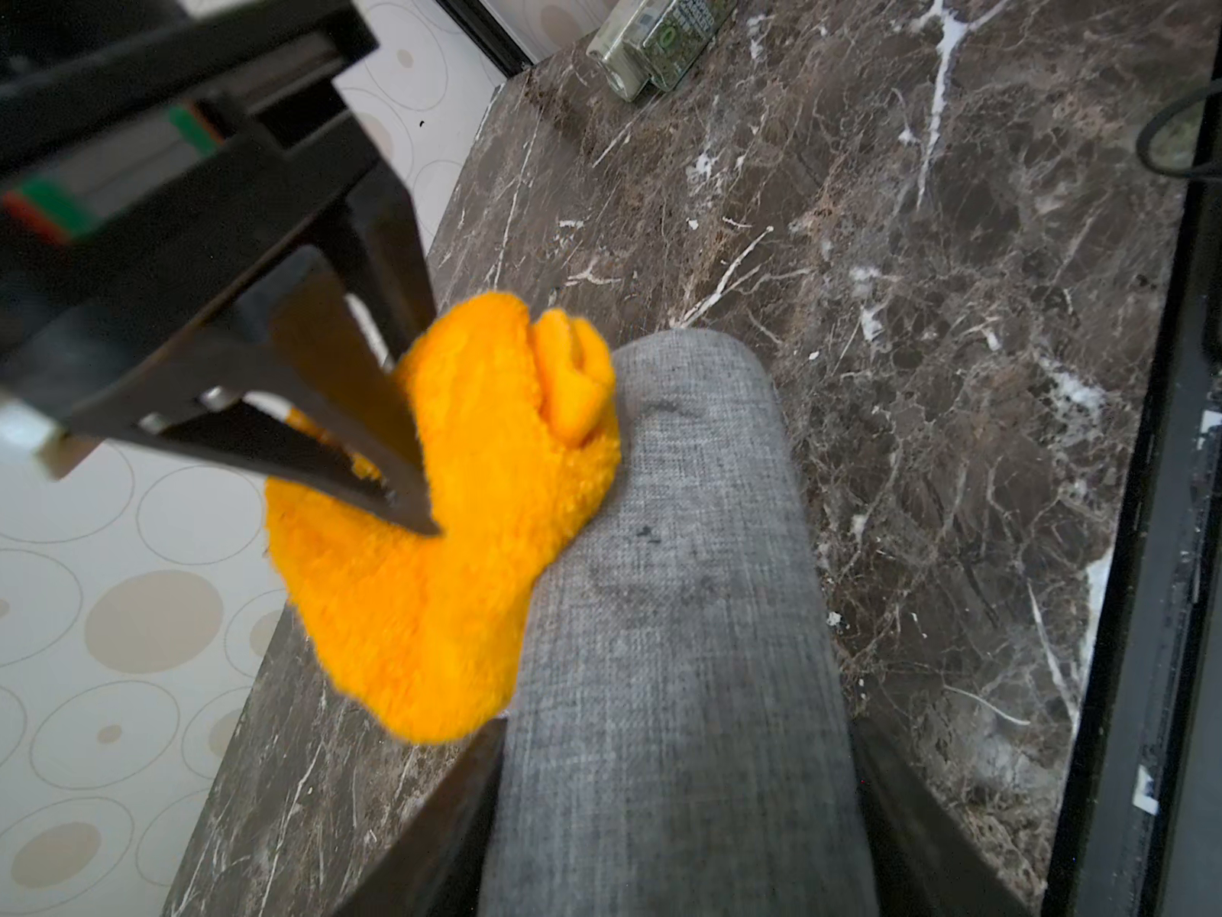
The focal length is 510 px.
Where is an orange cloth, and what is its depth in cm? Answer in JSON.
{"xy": [410, 606], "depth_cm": 14.0}
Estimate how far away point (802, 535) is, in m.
0.112
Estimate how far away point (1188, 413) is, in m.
0.177
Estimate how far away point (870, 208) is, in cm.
27.8
